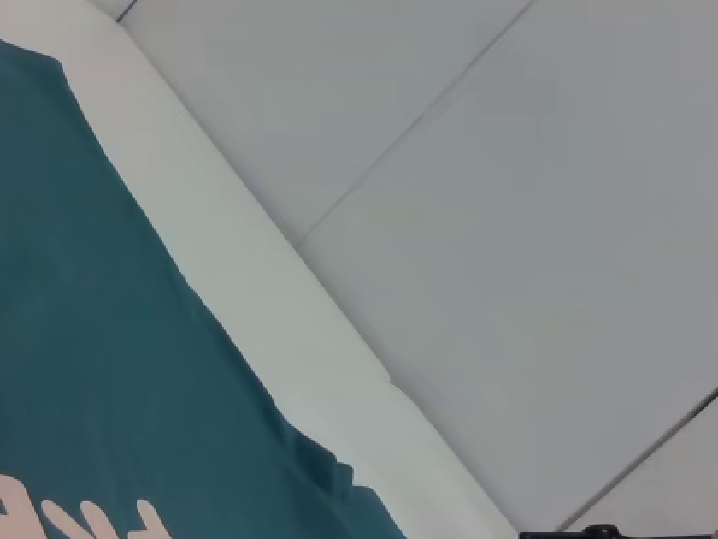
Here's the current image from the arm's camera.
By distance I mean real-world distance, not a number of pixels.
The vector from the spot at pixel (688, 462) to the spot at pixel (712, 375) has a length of 0.074 m.
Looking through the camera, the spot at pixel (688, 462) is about 0.874 m away.
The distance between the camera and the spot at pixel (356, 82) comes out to 1.088 m.
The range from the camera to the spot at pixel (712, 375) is 0.880 m.
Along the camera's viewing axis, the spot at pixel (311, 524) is 0.541 m out.
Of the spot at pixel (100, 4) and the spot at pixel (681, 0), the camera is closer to the spot at pixel (681, 0).
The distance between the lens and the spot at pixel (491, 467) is 0.937 m.
